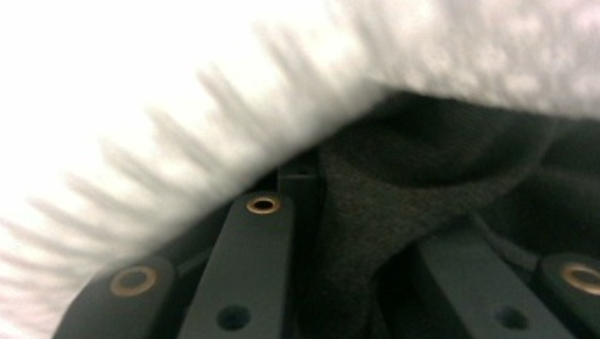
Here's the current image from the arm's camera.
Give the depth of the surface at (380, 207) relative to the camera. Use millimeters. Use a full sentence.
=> The surface at (380, 207) lies at roughly 74 millimetres from the camera.
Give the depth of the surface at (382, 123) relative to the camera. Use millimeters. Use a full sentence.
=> The surface at (382, 123) lies at roughly 81 millimetres from the camera.
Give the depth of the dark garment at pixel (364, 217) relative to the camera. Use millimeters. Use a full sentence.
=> The dark garment at pixel (364, 217) lies at roughly 74 millimetres from the camera.
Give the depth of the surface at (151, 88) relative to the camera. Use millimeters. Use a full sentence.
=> The surface at (151, 88) lies at roughly 80 millimetres from the camera.
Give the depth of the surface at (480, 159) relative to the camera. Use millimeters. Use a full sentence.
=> The surface at (480, 159) lies at roughly 78 millimetres from the camera.
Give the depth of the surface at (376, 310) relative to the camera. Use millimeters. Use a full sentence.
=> The surface at (376, 310) lies at roughly 78 millimetres from the camera.
